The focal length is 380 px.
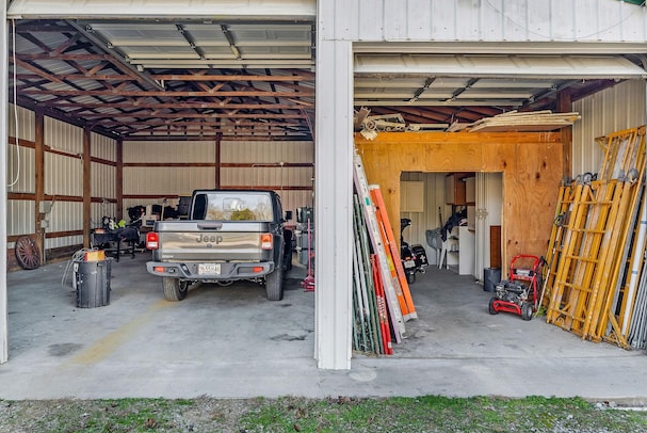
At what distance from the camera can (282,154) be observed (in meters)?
13.5

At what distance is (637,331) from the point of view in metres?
3.82

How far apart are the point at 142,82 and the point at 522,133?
689 centimetres

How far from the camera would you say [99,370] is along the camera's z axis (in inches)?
130

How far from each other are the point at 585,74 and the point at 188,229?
4779mm

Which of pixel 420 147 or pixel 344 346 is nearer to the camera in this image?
pixel 344 346

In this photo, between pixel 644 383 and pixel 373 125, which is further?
pixel 373 125

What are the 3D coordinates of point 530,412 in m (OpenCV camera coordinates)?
(1.45, 1.38, 2.63)

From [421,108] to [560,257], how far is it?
151 inches

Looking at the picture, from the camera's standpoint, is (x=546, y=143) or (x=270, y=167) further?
(x=270, y=167)

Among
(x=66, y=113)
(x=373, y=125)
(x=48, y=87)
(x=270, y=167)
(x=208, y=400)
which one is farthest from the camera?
(x=270, y=167)

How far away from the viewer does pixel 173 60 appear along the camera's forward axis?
218 inches

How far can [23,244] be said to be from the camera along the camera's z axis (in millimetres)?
8783

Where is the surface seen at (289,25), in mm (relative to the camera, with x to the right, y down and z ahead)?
(-343, -1926, 3815)

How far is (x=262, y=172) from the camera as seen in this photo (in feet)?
44.4

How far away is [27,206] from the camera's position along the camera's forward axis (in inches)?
357

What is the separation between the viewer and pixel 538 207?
241 inches

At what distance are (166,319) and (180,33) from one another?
3521 millimetres

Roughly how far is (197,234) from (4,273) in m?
1.99

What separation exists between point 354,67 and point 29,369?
3.98 metres

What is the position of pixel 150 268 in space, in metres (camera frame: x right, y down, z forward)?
(-2.25, 0.68, 4.93)

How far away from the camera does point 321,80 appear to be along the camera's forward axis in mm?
3256

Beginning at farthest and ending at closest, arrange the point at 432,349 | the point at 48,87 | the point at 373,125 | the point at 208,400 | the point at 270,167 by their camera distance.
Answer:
1. the point at 270,167
2. the point at 48,87
3. the point at 373,125
4. the point at 432,349
5. the point at 208,400
